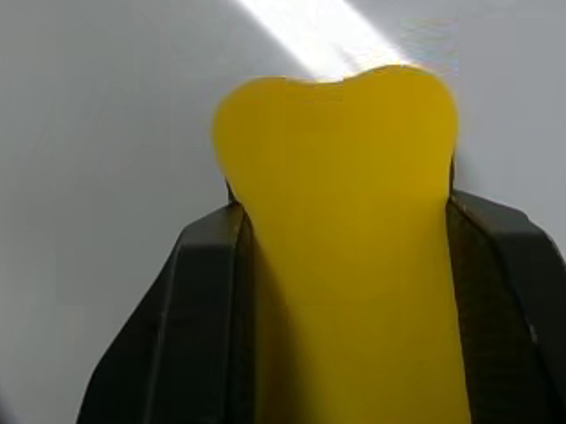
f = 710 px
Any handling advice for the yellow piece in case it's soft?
Squeeze lightly, don't crush it
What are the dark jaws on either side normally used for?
Gripping and holding objects
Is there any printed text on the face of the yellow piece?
No, its face has no printed text.
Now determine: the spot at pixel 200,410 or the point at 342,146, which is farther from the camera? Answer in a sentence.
In this photo, of the spot at pixel 200,410 and the point at 342,146, the more distant one is the point at 342,146.
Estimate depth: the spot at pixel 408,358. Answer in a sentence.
The distance from the camera to the spot at pixel 408,358 is 88 millimeters.
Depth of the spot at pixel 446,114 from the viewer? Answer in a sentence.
In this image, the depth of the spot at pixel 446,114 is roughly 101 millimeters.
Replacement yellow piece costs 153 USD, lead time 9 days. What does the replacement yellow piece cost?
153 USD
